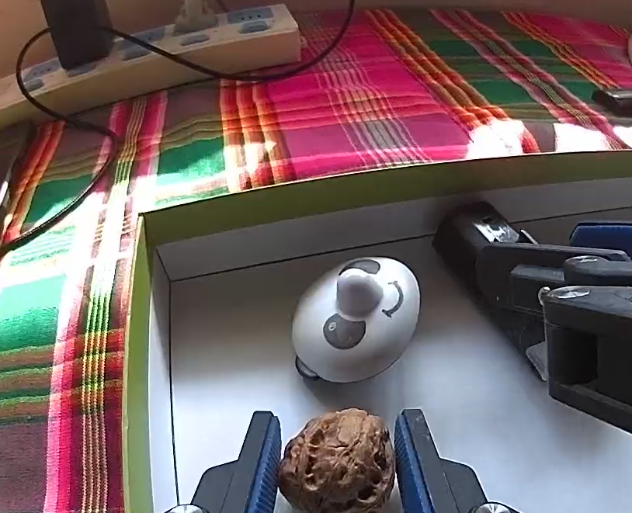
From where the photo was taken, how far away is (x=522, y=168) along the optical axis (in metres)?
0.166

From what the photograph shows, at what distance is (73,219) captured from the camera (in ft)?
0.693

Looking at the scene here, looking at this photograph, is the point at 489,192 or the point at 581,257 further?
the point at 489,192

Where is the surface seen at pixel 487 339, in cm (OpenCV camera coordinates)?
(5.7, 2.7, 15.0)

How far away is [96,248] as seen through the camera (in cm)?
19.5

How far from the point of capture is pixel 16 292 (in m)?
0.180

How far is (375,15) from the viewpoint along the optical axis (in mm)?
390

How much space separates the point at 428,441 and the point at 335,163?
0.479 feet

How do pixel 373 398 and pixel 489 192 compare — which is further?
pixel 489 192

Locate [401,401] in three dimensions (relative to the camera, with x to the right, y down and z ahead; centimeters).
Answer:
(2.6, 4.3, 13.7)

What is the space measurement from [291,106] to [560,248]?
19.2cm

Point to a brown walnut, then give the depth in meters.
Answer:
[337,466], 0.098 meters

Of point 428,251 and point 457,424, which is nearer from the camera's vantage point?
point 457,424

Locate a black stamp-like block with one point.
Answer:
(471, 239)

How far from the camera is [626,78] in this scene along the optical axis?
0.315m

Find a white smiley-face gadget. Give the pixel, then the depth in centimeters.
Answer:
[356, 319], 13.4 centimeters

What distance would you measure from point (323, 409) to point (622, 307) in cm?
9.7

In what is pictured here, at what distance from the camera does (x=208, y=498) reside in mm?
82

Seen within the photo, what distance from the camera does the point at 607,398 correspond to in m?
0.060

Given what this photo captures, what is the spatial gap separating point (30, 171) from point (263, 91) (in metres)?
0.152
